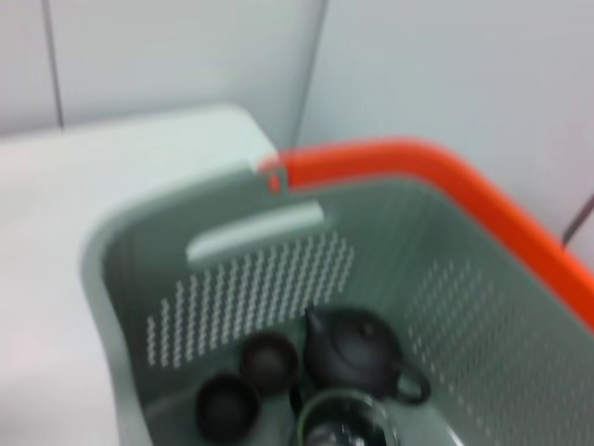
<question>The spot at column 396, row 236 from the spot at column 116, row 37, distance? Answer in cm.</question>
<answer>I get 36.9 cm.</answer>
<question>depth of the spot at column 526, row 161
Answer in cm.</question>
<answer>51.6 cm, roughly.</answer>
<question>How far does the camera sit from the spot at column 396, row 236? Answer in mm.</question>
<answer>Around 438 mm.</answer>
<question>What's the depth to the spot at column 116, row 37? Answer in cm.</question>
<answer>It's about 59.0 cm away.</answer>
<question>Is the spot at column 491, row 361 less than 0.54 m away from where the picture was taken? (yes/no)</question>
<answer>yes</answer>
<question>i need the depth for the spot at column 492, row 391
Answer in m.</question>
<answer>0.421 m from the camera.</answer>
